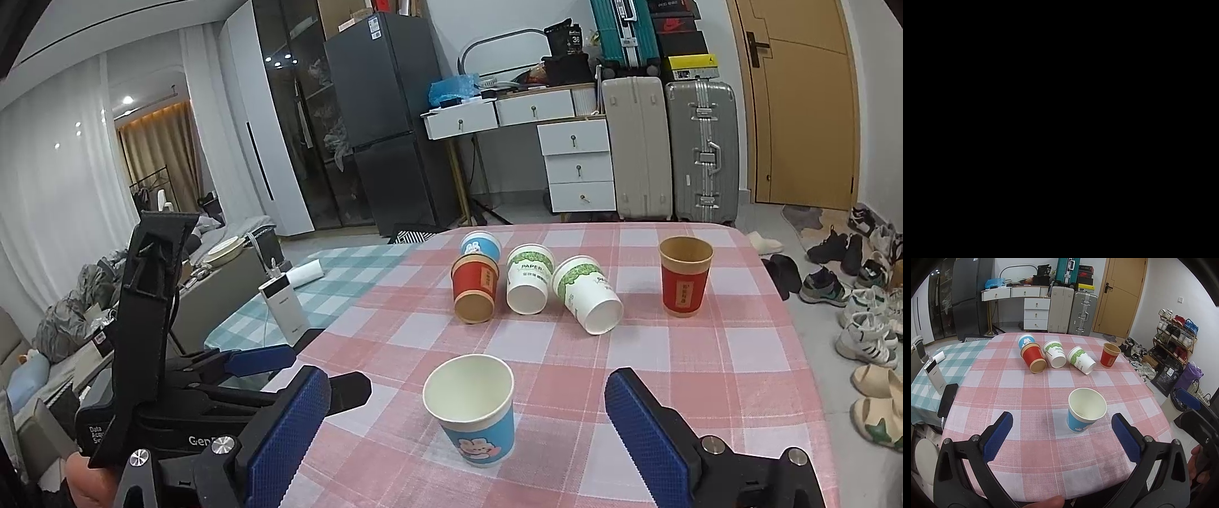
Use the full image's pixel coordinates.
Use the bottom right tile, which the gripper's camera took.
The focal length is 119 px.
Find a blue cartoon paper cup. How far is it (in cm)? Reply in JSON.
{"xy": [1085, 411], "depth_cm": 25.7}
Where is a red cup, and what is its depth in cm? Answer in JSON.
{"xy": [1110, 354], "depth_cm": 41.6}
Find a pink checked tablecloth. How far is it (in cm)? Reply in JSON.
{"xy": [1030, 396], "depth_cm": 30.7}
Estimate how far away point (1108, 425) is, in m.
0.27
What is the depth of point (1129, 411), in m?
0.31
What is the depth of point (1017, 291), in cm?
116.5
